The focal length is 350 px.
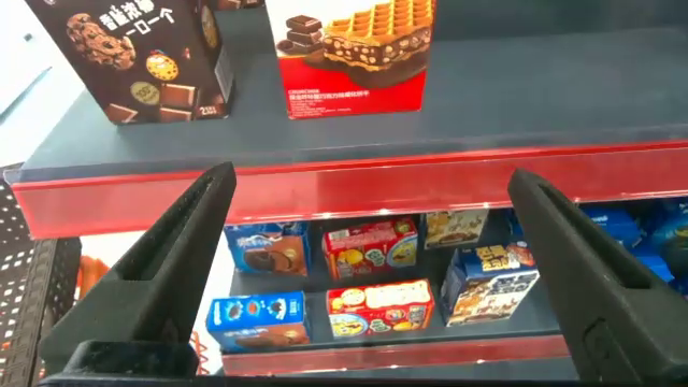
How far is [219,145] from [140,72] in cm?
6.5

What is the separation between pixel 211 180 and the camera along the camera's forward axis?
0.11 metres

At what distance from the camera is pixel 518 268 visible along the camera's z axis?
1.433ft

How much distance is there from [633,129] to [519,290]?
0.930ft

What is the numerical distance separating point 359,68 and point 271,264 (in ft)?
1.39

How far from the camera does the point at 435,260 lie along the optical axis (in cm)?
59.1

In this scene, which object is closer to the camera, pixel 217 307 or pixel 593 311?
pixel 593 311

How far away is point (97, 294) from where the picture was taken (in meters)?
0.07

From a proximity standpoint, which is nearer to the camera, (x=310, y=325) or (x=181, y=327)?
(x=181, y=327)

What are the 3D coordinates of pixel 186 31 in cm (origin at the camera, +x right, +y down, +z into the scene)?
(-9.1, -9.7, 20.3)

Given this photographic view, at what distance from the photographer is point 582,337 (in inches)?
3.41

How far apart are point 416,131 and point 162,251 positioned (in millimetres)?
192

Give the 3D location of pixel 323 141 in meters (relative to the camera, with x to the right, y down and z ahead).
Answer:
(-0.014, -0.038, 0.239)

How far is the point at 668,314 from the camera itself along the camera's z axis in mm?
72

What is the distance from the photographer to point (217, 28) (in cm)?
23.5

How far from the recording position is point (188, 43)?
0.687 feet

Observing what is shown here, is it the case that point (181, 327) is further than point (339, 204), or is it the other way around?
point (339, 204)
